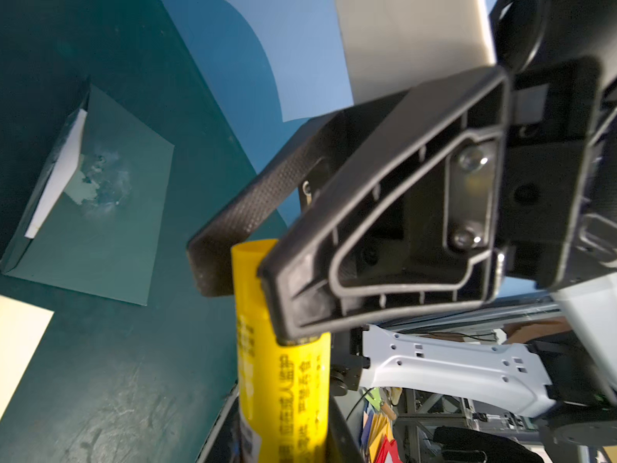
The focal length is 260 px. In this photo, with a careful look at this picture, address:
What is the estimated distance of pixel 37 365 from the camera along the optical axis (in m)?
0.166

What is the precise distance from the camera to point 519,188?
90mm

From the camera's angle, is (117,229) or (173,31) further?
(173,31)

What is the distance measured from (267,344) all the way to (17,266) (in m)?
0.238

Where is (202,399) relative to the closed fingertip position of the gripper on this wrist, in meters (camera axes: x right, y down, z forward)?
(-0.111, 0.123, 0.182)

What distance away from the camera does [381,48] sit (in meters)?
0.096

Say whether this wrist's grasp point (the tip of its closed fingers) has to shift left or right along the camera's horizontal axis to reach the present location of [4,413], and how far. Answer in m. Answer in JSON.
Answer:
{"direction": "left", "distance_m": 0.194}

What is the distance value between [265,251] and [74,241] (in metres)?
0.246

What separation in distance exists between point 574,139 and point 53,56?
39.1 cm

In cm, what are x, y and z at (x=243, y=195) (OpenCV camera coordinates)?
(-2.1, -1.0, 8.1)

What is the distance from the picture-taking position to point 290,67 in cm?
46.7

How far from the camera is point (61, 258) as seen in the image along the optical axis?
0.652ft

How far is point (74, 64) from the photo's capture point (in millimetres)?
258

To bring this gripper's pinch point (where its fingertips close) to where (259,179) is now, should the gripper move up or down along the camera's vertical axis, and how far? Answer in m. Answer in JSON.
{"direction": "up", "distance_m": 0.071}

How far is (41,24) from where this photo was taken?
24.2cm

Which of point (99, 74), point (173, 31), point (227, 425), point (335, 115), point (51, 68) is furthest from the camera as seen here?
point (173, 31)

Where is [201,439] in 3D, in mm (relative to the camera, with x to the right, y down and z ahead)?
(-117, 210, 258)

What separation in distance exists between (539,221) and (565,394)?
0.348m

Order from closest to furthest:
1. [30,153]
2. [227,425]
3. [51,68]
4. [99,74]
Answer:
[227,425], [30,153], [51,68], [99,74]

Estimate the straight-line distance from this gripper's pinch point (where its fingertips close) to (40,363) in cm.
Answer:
20.9

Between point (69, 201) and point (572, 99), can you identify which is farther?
point (69, 201)

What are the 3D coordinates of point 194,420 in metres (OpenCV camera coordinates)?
(-0.124, 0.191, 0.258)

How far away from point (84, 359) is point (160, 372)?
0.070m

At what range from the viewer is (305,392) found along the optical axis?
6.6 centimetres

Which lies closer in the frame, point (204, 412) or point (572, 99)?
point (572, 99)

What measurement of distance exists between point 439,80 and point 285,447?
0.357 feet

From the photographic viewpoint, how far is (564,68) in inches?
3.45
